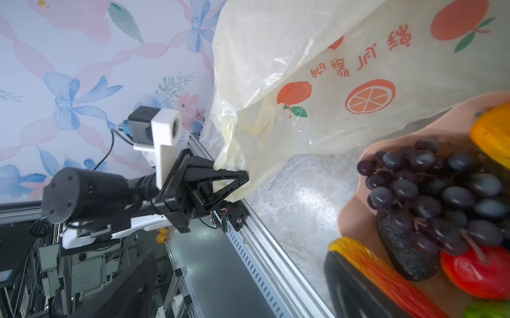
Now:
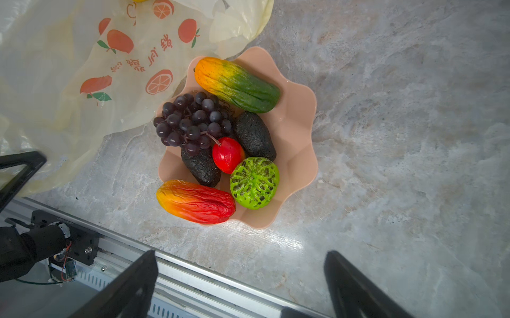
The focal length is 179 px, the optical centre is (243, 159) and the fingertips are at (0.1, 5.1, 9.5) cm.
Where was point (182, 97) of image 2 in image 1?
[430, 156]
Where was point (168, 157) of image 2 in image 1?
[355, 204]
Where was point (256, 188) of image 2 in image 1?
out of view
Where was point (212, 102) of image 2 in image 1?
[498, 184]
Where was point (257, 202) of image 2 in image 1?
out of view
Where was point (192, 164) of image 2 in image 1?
[395, 239]
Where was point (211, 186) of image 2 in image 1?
[413, 283]
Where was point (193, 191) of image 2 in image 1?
[392, 284]
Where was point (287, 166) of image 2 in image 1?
out of view
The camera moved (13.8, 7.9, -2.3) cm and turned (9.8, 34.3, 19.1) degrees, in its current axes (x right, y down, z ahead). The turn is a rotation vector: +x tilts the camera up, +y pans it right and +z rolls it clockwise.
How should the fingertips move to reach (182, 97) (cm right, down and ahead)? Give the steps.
Same point in image 1: (430, 156)
Lens distortion: small
With the camera's turn undone = (430, 156) rotated by (-9.8, -34.3, -19.1) degrees = (278, 155)
Parallax in x = 278 − 182 = 96 px
Pixels from centre = 278 − 243 = 35 px
Depth = (focal length × move right − pixels from centre × move ahead) ÷ parallax = (179 × 13.8 − 35 × (-2.3)) ÷ 96 = (2470.2 − (-80.5)) ÷ 96 = 2550.7 ÷ 96 = 26.6 cm
Right of the camera ≈ -9.1 cm
Down from the camera ≈ -8.5 cm
Offset = (right, down, depth) − fingertips = (-9.1, -8.5, 26.6) − (0.1, 5.1, 9.5) = (-9.2, -13.6, 17.1) cm
Between the fingers? no
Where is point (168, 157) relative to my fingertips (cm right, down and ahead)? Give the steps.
Same point in image 1: (355, 204)
Lens distortion: small
With the camera's turn undone = (355, 204) rotated by (-9.8, -34.3, -19.1) degrees = (251, 209)
Parallax in x = 251 − 168 = 83 px
Pixels from centre = 251 − 243 = 8 px
Depth = (focal length × move right − pixels from centre × move ahead) ÷ parallax = (179 × 13.8 − 8 × (-2.3)) ÷ 83 = (2470.2 − (-18.4)) ÷ 83 = 2488.6 ÷ 83 = 30.0 cm
Right of the camera = (x − centre x) × depth ÷ focal length = (168 − 243) × 30.0 ÷ 179 = -12.6 cm
Down from the camera = (y − centre y) × depth ÷ focal length = (157 − 159) × 30.0 ÷ 179 = -0.3 cm
Offset = (right, down, depth) − fingertips = (-12.6, -0.3, 30.0) − (0.1, 5.1, 9.5) = (-12.7, -5.4, 20.5) cm
Between the fingers? no
